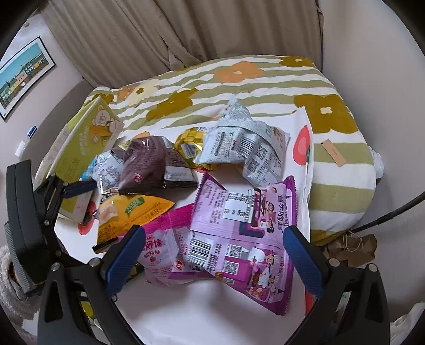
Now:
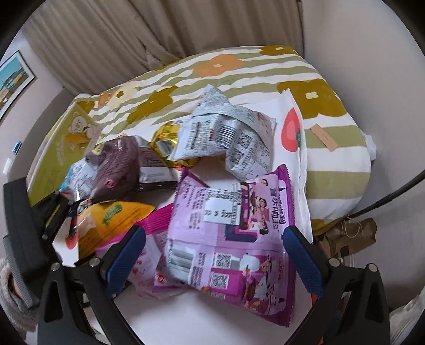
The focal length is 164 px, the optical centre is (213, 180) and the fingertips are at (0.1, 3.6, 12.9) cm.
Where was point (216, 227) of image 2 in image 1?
[232, 223]
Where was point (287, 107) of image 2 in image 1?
[301, 124]
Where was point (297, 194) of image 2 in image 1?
[301, 202]
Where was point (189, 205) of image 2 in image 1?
[211, 204]
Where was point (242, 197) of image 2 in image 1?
[255, 200]
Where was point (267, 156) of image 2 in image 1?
[279, 168]
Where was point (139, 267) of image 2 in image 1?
[156, 256]
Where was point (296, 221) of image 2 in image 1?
[297, 225]
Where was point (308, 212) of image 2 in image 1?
[308, 219]
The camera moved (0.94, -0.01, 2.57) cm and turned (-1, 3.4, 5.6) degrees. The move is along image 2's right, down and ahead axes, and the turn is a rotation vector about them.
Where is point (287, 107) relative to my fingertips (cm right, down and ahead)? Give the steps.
In image 1: (301, 124)
Lens distortion: too large to triangulate
Depth by eye ≈ 20.9 cm
Right of the camera ≈ 11.2 cm
Down from the camera ≈ -11.0 cm
From the fingertips = (right, down, depth) − fingertips = (11.2, -11.0, 20.9) − (0.1, 3.6, 12.9) = (11.1, -14.6, 8.0) cm
Between the fingers? no
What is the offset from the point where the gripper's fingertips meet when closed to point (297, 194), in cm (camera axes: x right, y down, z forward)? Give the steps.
In image 1: (301, 202)
Lens distortion: too large to triangulate
Depth by eye ≈ 12.6 cm
Right of the camera ≈ 7.2 cm
Down from the camera ≈ 1.2 cm
From the fingertips = (right, down, depth) − fingertips = (7.2, 1.2, 12.6) − (0.1, 3.6, 12.9) = (7.1, -2.4, -0.3) cm
Between the fingers? no
